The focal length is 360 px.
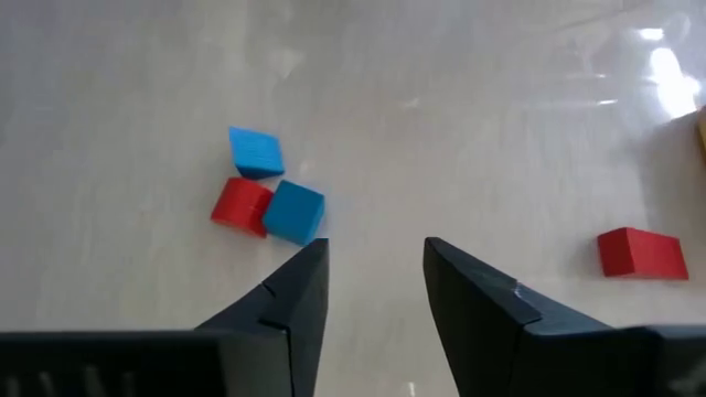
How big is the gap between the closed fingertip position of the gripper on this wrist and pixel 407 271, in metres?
0.133

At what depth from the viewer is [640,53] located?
0.306m

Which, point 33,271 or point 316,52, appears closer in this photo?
point 33,271

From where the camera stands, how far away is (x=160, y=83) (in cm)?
27.1

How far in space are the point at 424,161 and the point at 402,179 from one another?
2.2 cm

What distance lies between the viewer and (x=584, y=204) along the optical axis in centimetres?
25.8

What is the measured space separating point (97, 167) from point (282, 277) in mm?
236

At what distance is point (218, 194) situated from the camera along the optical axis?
0.245m

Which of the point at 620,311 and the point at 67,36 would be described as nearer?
the point at 620,311

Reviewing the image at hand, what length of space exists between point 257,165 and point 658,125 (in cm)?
31.2

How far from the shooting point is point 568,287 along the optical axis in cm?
23.8

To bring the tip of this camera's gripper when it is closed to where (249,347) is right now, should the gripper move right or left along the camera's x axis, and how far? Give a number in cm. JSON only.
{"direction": "left", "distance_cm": 2.2}

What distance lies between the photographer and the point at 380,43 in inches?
11.58

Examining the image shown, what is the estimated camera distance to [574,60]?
0.300 metres

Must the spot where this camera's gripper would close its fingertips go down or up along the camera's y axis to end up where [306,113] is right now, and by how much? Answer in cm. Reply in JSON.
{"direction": "up", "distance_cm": 8.0}

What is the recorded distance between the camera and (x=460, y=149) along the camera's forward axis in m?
0.266

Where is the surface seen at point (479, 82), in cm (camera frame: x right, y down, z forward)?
(10.4, -9.1, 28.7)

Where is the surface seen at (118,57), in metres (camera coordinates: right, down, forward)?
(-0.181, -0.107, 0.276)

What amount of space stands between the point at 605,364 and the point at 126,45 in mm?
345

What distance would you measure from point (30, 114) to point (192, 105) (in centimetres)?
11.5

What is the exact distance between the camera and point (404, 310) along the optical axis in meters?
0.227

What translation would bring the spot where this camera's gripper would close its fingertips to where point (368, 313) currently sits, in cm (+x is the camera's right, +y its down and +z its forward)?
(0.1, 5.6, 11.7)

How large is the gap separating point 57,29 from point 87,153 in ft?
0.387

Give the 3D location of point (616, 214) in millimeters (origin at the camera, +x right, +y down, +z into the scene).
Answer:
(192, 14, 256)
